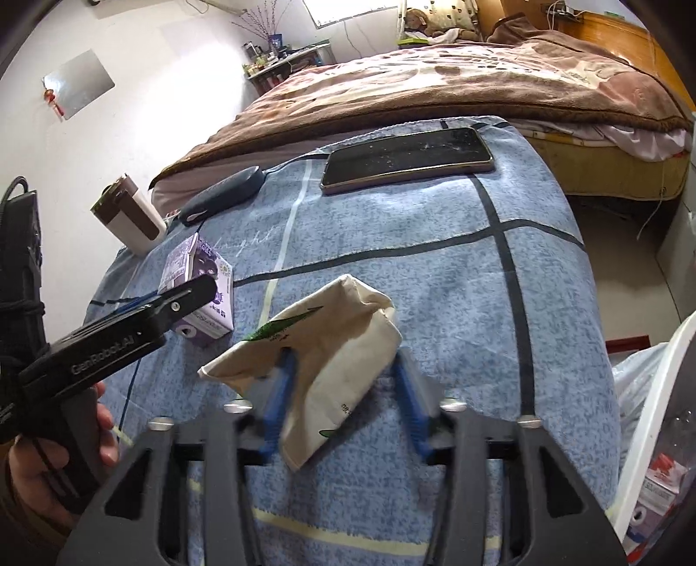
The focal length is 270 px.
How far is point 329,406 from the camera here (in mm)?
108

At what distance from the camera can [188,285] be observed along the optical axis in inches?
5.60

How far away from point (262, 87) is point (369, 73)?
1700mm

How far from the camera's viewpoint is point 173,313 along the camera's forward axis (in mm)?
127

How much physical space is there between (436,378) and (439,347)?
1.5cm

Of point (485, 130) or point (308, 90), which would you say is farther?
point (308, 90)

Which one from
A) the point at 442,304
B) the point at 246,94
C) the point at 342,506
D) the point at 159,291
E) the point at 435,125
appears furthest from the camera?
the point at 246,94

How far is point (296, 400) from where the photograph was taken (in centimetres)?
11.0

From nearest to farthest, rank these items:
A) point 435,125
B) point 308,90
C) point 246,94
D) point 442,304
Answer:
point 442,304 < point 435,125 < point 308,90 < point 246,94

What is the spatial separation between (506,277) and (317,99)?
2.975 ft

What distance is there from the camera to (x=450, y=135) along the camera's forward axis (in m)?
0.21

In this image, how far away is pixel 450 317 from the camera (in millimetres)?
125

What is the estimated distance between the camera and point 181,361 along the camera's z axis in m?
0.18

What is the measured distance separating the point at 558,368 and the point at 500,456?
56 millimetres

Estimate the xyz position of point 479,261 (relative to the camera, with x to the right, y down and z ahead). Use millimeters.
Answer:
(76, -16, 133)

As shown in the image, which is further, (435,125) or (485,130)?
(435,125)

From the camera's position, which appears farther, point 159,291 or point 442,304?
point 159,291

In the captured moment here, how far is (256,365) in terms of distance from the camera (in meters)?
0.11

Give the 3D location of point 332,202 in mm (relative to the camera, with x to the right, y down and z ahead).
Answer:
(-6, -74, 220)

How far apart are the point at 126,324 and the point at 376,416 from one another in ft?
0.39

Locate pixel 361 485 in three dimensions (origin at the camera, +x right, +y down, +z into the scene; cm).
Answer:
(0.9, 8.7, 9.6)

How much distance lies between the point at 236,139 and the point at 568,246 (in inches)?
27.73

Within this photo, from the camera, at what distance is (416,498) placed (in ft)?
0.27
